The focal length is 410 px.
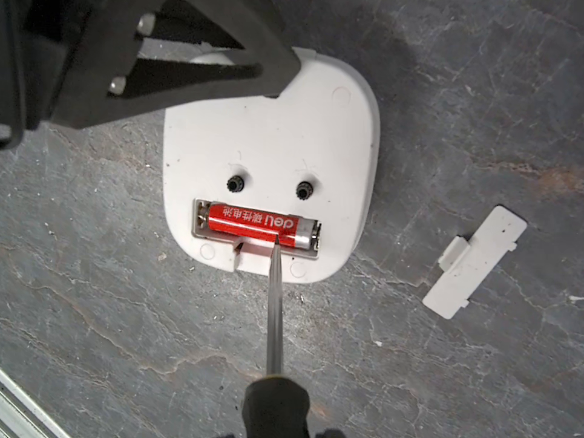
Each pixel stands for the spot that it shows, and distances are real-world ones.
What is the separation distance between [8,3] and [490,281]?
214 millimetres

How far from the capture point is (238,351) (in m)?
0.24

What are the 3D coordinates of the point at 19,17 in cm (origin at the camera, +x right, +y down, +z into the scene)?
(-5.9, -4.0, 8.7)

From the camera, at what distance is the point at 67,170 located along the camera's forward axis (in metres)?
0.23

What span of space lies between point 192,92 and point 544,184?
16.1 centimetres

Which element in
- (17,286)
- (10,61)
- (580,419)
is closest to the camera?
(10,61)

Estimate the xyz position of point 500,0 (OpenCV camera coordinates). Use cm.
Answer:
(8.7, -8.5, 17.9)

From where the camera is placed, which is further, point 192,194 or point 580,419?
point 580,419

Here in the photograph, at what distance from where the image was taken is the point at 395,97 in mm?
194

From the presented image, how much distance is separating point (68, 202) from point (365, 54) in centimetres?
18.3

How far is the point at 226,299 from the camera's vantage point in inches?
9.25

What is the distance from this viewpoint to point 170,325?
24.6 cm

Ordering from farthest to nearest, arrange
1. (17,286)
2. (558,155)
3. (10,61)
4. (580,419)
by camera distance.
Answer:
(17,286) → (580,419) → (558,155) → (10,61)

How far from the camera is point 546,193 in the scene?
194mm

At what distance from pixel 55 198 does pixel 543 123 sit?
0.26 meters

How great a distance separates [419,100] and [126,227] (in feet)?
0.56

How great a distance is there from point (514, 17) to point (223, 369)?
0.741 ft

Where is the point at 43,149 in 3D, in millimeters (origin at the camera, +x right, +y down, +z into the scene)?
(-145, -37, 231)

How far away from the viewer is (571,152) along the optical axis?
0.19 m

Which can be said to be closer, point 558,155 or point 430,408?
point 558,155

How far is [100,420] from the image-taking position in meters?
0.28

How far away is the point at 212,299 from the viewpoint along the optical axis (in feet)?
0.78

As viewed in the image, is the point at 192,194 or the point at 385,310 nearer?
the point at 192,194
